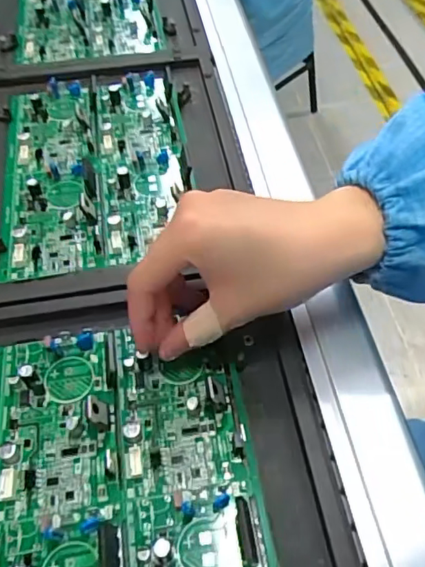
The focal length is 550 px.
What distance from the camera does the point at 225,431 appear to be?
321 mm

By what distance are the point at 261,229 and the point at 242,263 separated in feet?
0.069

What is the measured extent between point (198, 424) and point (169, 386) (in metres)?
0.031

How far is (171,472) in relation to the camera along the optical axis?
311mm

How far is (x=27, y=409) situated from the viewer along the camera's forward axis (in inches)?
13.12

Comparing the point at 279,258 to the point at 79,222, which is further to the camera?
the point at 79,222

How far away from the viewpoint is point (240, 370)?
1.141 feet

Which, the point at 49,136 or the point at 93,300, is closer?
the point at 93,300

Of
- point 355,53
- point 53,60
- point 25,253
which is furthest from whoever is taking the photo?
point 355,53

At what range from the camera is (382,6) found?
2.101 meters

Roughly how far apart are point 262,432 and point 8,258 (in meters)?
0.222

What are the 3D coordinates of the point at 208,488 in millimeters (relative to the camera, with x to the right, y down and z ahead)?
(-2, 113, 306)

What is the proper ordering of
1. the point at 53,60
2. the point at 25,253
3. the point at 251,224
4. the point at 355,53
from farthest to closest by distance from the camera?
the point at 355,53, the point at 53,60, the point at 25,253, the point at 251,224

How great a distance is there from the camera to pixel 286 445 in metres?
0.316

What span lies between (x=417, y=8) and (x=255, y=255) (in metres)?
2.246

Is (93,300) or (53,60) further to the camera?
(53,60)

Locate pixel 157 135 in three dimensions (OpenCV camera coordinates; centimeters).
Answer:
(-4.8, -13.0, 47.6)

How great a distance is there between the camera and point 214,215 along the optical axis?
292 millimetres

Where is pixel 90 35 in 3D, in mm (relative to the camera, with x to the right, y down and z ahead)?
(-126, -256, 562)

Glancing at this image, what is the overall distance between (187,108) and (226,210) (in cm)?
24.2

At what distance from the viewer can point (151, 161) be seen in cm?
45.7

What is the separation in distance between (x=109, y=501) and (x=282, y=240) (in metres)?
0.171

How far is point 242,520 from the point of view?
0.278 meters
